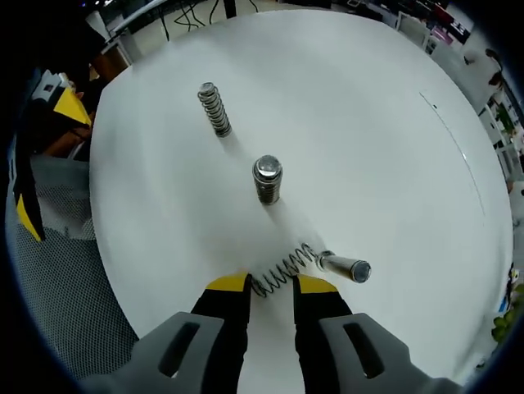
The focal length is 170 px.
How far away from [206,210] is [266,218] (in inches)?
1.95

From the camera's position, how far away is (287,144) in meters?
0.150

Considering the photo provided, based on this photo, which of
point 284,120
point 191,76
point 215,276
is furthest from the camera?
point 191,76

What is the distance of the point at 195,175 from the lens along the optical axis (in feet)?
0.472

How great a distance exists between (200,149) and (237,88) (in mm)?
88

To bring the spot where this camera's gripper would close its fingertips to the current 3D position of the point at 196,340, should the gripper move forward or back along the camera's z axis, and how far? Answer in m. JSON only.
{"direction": "back", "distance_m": 0.082}

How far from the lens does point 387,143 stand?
0.152m

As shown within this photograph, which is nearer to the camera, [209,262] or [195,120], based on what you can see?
[209,262]

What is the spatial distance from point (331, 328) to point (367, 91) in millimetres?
259

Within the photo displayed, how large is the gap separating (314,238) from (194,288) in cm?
10.7

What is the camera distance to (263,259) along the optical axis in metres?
0.128

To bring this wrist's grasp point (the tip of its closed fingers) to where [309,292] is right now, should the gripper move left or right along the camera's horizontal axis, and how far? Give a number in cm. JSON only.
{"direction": "right", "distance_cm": 1.8}

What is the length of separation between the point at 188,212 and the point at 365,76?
0.968ft

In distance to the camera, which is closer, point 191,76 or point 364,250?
point 364,250

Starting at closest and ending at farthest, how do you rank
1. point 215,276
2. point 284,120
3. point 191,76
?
point 215,276 → point 284,120 → point 191,76

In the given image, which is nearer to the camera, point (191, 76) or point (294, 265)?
point (294, 265)

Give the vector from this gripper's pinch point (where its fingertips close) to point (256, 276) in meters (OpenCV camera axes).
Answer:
(-0.013, -0.004, -0.001)

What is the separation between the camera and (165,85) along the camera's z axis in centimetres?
18.0

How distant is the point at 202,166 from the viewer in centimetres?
14.6

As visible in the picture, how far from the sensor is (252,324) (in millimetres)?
114

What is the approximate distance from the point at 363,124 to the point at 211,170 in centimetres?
16.5

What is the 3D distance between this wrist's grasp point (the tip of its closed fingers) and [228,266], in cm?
3.7

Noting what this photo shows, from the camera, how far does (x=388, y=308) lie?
0.371 ft

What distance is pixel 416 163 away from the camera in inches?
5.83

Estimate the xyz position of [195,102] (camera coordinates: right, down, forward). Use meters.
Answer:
(-0.085, -0.113, 0.166)

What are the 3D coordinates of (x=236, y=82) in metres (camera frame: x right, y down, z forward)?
(-0.039, -0.142, 0.172)

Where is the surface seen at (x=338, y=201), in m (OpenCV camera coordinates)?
(0.058, 0.001, 0.138)
